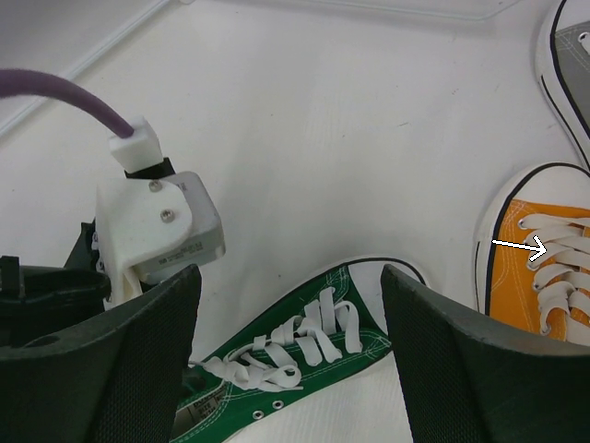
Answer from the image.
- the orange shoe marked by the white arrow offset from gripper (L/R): Right by 19 cm
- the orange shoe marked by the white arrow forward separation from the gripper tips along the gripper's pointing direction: 7 cm
